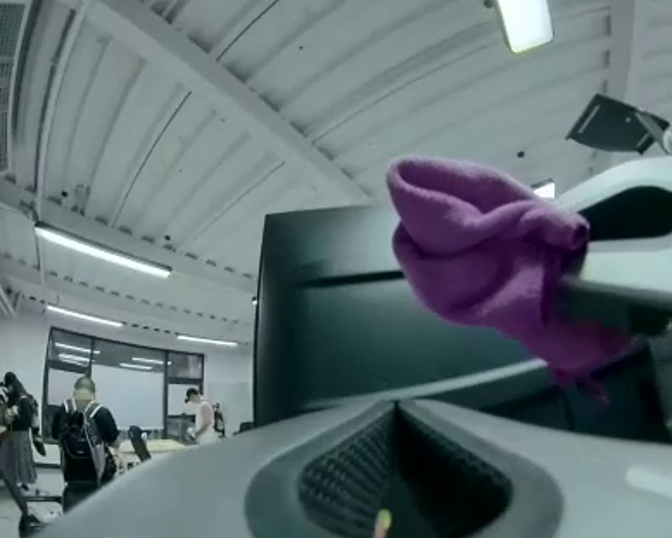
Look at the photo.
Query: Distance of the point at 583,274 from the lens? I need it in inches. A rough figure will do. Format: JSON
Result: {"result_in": 3}
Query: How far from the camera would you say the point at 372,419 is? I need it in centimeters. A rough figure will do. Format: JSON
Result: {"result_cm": 9}
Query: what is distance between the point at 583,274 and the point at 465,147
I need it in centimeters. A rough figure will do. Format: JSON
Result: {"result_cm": 193}
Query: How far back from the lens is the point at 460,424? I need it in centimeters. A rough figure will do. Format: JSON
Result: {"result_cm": 7}
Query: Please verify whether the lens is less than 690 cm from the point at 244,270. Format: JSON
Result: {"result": true}
